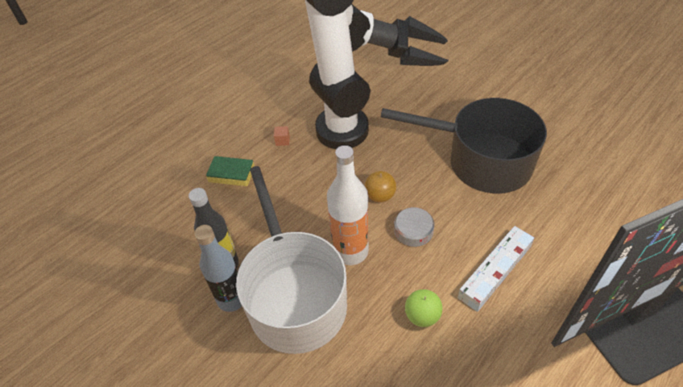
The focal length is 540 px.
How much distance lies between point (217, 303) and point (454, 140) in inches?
24.49

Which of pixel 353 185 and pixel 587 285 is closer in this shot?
pixel 587 285

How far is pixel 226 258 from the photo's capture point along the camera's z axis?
38.19 inches

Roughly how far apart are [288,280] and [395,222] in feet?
0.839

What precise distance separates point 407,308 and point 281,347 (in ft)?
0.801

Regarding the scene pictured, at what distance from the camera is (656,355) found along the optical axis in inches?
38.09

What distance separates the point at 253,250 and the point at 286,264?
0.374 feet

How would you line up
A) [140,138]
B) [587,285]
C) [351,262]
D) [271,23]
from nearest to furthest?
[587,285], [351,262], [140,138], [271,23]

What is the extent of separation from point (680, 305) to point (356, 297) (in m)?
0.615

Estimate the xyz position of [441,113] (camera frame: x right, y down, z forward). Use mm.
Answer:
(261, -209, 1407)

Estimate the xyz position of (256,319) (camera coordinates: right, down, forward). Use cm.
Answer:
(-14.7, 21.8, 93.4)

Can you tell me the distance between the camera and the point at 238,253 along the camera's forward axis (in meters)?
1.160

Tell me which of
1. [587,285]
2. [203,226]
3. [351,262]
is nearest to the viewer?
[587,285]

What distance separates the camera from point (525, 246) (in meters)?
1.095

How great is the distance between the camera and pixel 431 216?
1.156m

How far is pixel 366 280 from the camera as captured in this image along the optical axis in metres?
1.103

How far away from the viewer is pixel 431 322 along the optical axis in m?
0.998

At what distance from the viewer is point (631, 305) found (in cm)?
84.9

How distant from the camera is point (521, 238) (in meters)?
1.108

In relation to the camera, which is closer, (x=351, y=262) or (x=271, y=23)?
(x=351, y=262)

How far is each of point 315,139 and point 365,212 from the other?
0.403 meters

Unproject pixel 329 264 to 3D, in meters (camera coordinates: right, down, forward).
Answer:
(-0.023, 0.143, 1.082)
